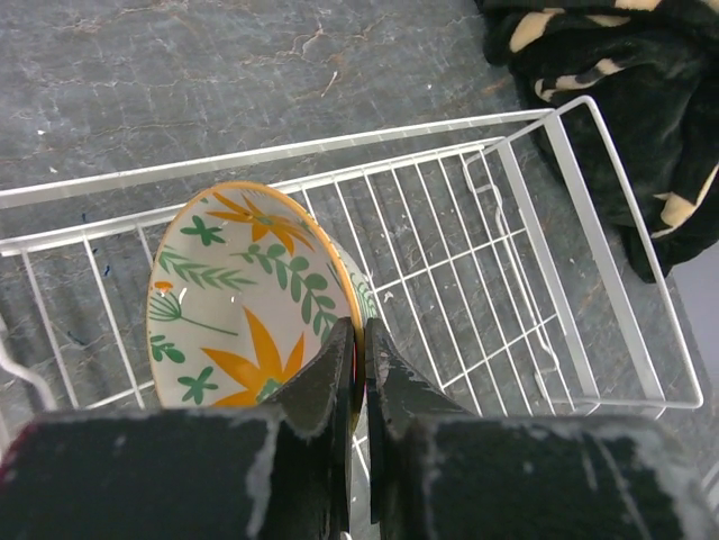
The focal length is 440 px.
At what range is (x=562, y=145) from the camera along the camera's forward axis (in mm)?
361

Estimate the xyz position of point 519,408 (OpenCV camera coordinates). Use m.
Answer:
(0.147, 0.134, 0.419)

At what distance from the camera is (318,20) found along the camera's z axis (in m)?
0.388

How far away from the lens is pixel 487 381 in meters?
0.404

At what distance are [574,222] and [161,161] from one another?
0.459 m

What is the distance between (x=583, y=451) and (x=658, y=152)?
490 millimetres

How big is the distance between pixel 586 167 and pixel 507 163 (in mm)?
118

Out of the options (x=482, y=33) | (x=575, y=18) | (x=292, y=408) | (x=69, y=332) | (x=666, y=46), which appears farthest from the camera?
(x=482, y=33)

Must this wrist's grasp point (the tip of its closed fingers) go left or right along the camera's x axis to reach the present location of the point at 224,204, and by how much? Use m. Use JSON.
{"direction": "left", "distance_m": 0.054}

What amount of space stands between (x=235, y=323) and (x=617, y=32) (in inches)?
17.37

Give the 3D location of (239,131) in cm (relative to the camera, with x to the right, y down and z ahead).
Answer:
(-9.5, -10.3, 32.7)

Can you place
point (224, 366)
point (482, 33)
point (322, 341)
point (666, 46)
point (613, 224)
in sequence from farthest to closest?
1. point (613, 224)
2. point (482, 33)
3. point (666, 46)
4. point (224, 366)
5. point (322, 341)

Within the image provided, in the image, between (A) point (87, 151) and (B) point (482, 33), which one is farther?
(B) point (482, 33)

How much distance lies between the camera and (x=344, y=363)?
10.3cm

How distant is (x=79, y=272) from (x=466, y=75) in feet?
1.374

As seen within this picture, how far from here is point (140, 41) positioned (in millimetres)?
302

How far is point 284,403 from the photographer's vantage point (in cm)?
7.9

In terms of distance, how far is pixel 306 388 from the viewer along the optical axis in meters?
0.086

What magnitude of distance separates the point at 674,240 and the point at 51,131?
2.084ft

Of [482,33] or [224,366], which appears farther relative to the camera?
[482,33]

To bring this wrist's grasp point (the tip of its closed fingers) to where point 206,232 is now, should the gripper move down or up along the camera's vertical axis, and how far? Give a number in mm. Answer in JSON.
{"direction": "up", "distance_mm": 35}

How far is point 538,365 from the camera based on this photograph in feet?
1.459

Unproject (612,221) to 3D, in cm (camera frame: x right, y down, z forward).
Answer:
(29.5, -5.8, 52.1)

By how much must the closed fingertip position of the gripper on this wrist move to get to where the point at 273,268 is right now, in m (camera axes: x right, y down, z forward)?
(-0.038, -0.020, 0.044)

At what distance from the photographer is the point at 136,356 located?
26.2cm

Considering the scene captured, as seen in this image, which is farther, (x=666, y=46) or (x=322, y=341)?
(x=666, y=46)

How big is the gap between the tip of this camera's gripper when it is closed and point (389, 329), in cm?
21.4
